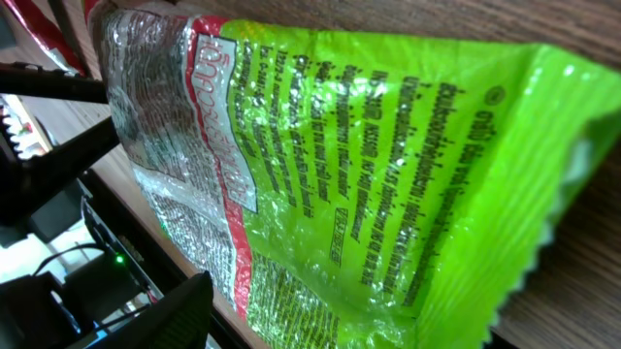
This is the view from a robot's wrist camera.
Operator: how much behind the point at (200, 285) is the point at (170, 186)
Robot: Around 4.3 cm deeper.
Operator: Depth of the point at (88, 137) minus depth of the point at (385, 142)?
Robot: The point at (88, 137) sits 8.3 cm further back.
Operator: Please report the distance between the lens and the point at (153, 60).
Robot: Approximately 9.6 cm.
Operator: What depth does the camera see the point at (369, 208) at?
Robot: Approximately 7.1 cm.
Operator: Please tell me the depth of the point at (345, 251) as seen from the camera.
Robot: That's 8.2 cm.
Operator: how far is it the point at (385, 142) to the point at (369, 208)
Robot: Close to 1.7 cm.
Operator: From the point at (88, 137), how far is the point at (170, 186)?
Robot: Around 5.3 cm.
